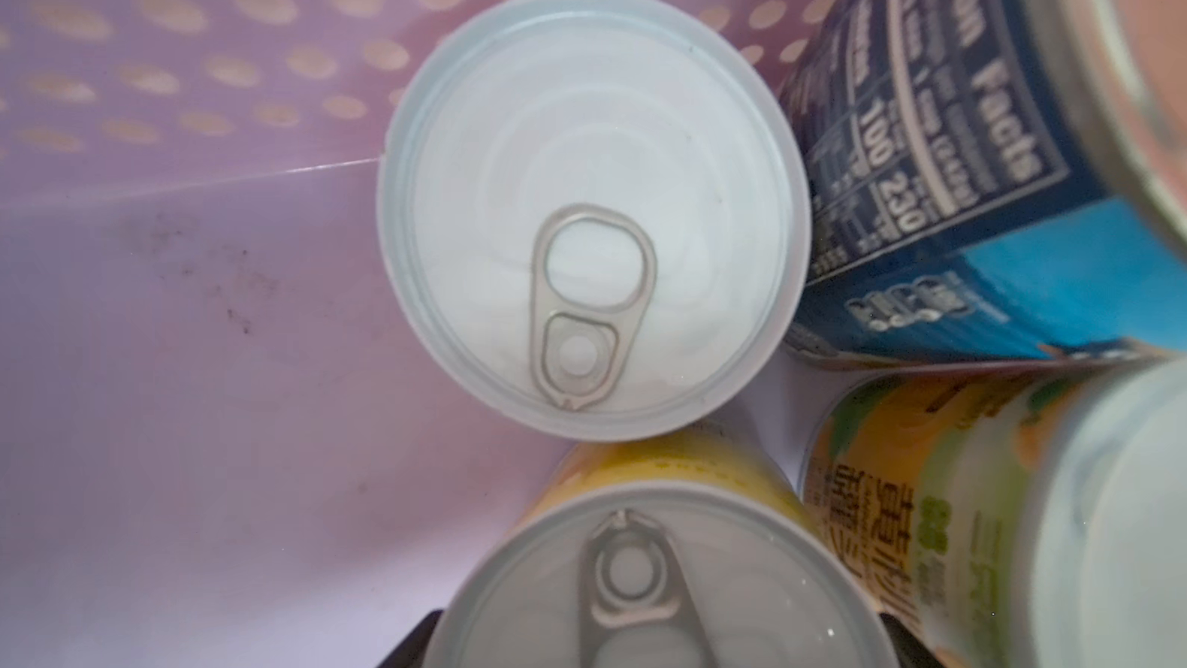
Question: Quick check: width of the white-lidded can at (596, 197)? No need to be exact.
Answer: About 7 centimeters

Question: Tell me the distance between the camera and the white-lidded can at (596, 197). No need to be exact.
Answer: About 9 centimeters

